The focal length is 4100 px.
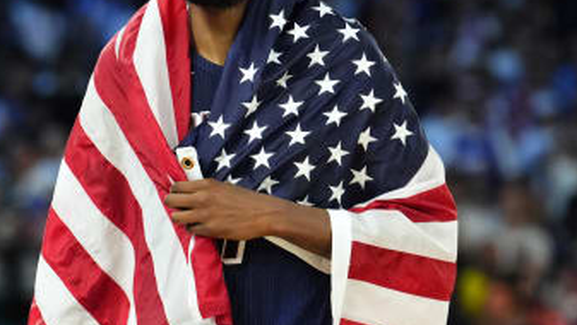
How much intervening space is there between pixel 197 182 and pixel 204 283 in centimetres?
20

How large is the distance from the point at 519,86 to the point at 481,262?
15.9ft

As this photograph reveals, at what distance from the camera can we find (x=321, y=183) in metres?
8.52

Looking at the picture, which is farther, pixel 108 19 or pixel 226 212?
pixel 108 19

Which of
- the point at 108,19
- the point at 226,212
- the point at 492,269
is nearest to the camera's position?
the point at 226,212

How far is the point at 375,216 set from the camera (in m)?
8.42

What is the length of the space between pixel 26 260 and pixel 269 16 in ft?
58.3

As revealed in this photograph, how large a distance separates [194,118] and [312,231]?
1.76 ft

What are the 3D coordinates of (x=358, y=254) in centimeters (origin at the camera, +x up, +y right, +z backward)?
(-19, 14, -831)

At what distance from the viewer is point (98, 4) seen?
33112 mm

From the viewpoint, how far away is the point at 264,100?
27.9 feet

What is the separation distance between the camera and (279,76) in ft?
28.1

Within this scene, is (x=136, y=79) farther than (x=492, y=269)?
No

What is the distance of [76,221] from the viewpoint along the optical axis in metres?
8.77

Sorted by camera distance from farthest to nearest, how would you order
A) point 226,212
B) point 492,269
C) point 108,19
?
point 108,19
point 492,269
point 226,212

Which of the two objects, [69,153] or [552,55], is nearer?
[69,153]

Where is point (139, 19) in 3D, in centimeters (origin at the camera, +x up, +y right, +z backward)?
(31, -32, -894)

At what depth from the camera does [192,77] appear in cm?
874

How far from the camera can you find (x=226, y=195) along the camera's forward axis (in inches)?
321

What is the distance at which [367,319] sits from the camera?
838 centimetres

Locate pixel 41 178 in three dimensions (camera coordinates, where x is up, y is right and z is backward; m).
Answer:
(-0.11, -1.66, -27.65)

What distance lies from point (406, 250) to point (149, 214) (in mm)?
541

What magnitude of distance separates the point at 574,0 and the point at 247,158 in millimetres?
27804
